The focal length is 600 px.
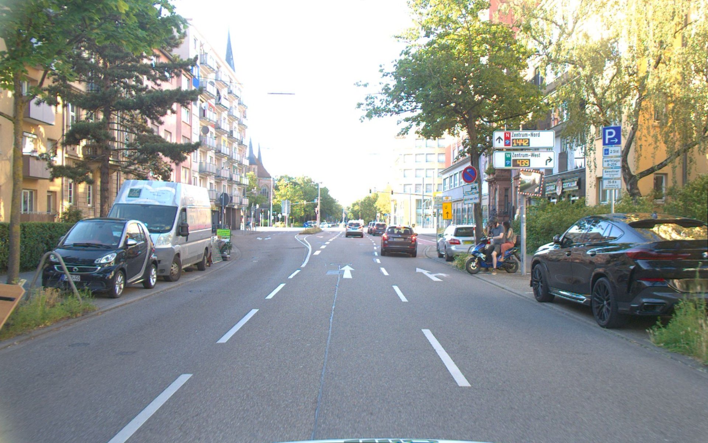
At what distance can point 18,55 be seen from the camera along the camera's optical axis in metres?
8.81

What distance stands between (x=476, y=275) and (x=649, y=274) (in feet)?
32.3

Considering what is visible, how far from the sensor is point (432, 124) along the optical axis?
23154 mm

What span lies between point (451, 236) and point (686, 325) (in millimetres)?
17103

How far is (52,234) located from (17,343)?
11.5m

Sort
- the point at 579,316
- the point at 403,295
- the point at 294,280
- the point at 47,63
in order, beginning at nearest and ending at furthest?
the point at 47,63 < the point at 579,316 < the point at 403,295 < the point at 294,280

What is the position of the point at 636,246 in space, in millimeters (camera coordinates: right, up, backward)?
(3948, -380, -8488)

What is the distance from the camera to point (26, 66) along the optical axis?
8400 millimetres

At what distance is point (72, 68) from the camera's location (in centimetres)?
841

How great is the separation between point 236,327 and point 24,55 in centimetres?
497

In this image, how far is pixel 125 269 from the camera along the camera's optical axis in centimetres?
1247

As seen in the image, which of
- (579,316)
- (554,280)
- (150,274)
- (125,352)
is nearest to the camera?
(125,352)

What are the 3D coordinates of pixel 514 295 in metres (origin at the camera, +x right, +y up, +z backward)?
(3.32, -1.58, -12.76)

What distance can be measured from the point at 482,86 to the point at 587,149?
189 inches

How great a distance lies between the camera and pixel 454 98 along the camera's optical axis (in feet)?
58.1

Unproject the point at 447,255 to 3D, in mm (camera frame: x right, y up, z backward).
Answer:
(3722, -1495, -25124)

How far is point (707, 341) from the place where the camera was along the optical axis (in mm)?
7011

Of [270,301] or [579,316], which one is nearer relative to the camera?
[579,316]

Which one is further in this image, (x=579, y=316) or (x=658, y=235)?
(x=579, y=316)

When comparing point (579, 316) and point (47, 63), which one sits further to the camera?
point (579, 316)

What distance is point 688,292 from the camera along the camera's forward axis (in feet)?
25.3

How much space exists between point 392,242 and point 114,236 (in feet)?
50.8

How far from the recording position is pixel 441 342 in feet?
24.8
